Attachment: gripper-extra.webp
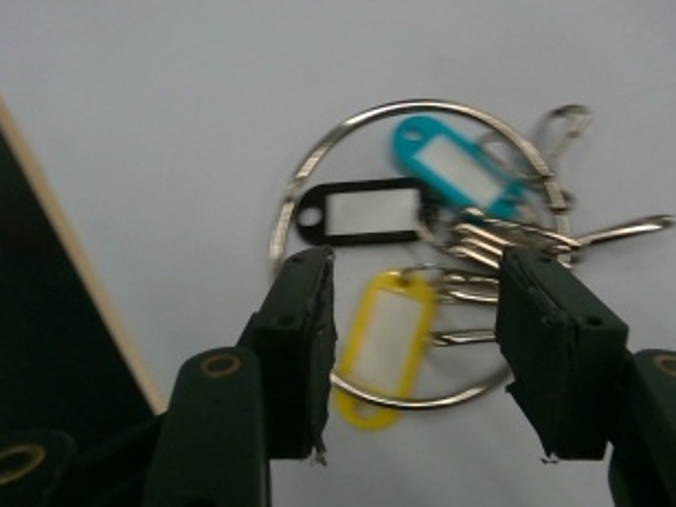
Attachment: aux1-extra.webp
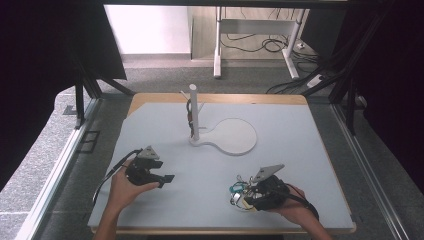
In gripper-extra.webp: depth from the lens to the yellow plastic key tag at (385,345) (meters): 0.142
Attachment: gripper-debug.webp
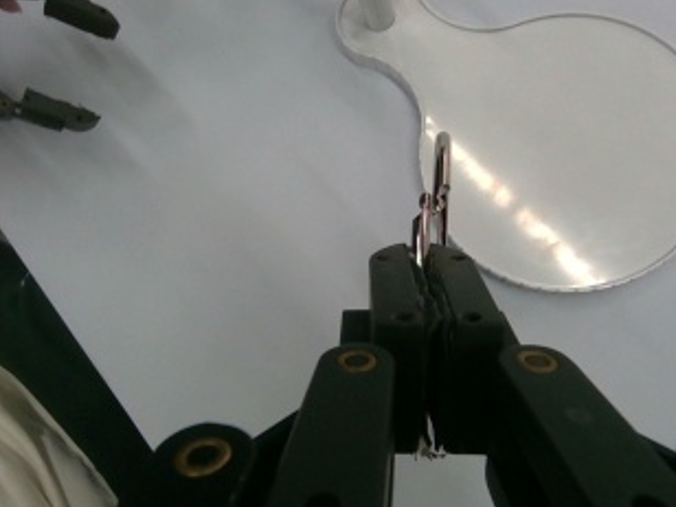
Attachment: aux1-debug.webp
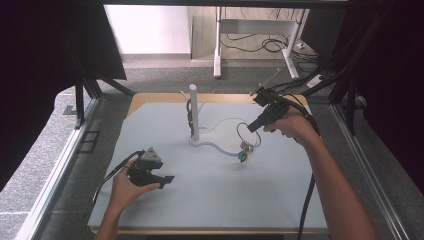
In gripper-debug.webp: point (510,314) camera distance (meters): 0.280
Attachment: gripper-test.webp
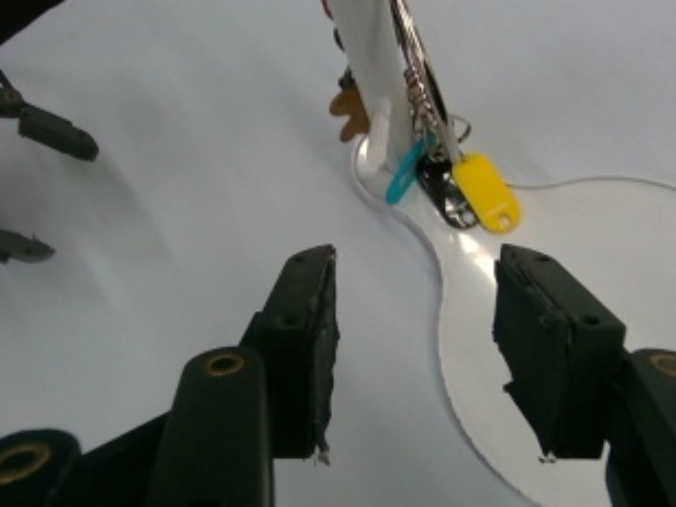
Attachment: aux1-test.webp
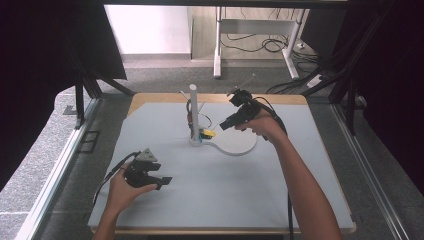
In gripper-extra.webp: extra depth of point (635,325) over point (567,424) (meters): 0.067
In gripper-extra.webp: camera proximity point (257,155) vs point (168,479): point (168,479)
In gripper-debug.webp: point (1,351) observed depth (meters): 0.468
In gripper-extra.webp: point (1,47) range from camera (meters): 0.201
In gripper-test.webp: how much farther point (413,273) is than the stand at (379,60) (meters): 0.083
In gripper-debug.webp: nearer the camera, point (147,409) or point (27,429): point (147,409)
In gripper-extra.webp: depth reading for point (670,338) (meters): 0.135
